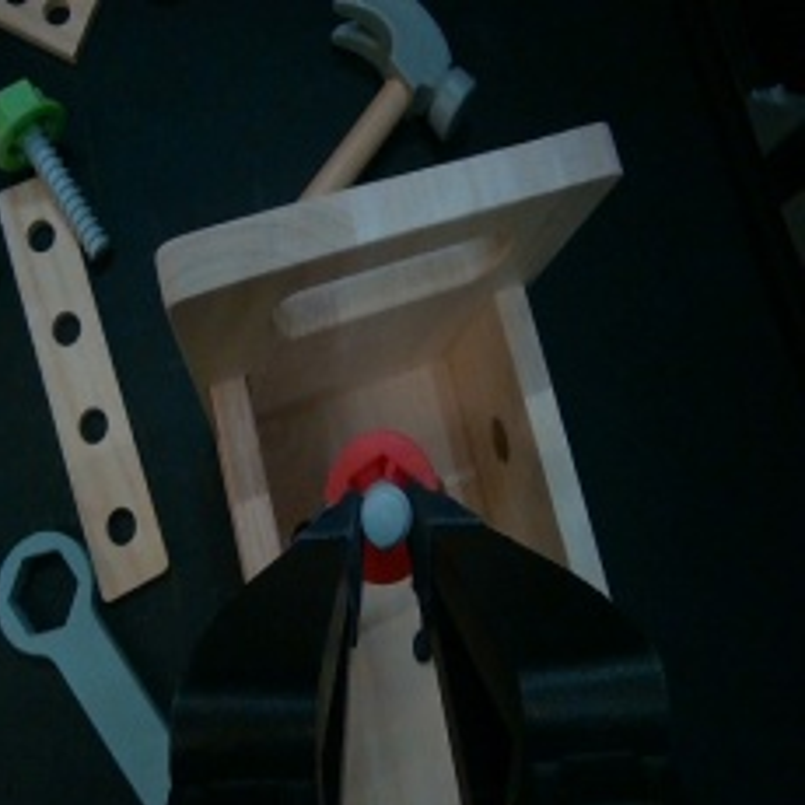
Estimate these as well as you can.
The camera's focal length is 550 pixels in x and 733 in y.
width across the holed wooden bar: 2.9 centimetres
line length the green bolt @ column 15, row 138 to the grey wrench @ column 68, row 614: 15.9 centimetres
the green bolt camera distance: 24.2 centimetres
